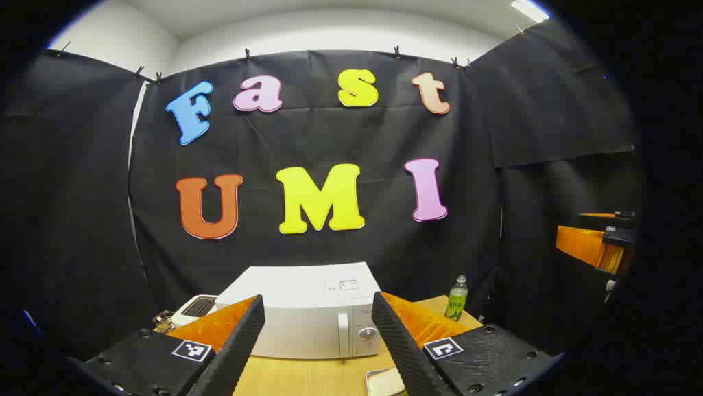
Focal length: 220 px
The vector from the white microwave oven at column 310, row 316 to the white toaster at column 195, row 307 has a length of 14.2 inches.
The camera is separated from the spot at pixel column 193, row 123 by 28.4 inches.
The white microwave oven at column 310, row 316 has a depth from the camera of 15.7 inches.
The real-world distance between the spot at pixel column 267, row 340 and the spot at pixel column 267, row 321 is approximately 3.3 inches.
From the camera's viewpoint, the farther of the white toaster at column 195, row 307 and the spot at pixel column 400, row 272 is the spot at pixel column 400, row 272.
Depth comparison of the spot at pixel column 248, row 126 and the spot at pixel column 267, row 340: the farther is the spot at pixel column 248, row 126.
